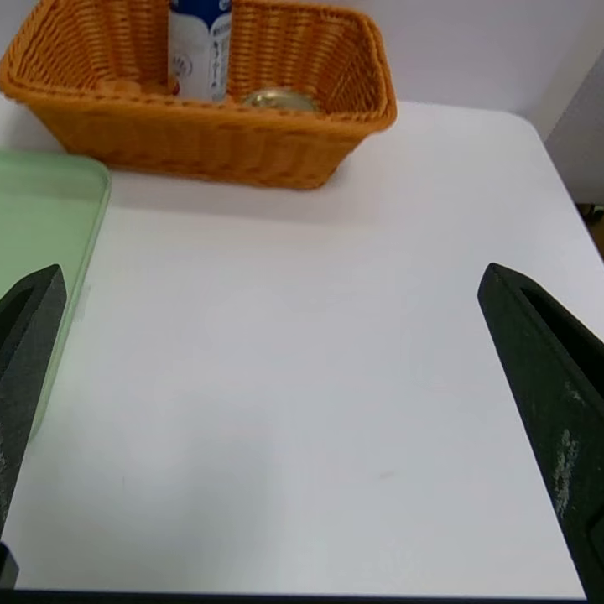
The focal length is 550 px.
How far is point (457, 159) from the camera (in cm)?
51.2
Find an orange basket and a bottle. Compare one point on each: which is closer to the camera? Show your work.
Orange basket: at (82, 65), depth ≈ 50.4 cm
Bottle: at (198, 34), depth ≈ 40.9 cm
Comparison: 40.9 < 50.4
Closer to the camera: bottle
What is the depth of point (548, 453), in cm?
9.8
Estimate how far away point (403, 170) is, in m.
0.497
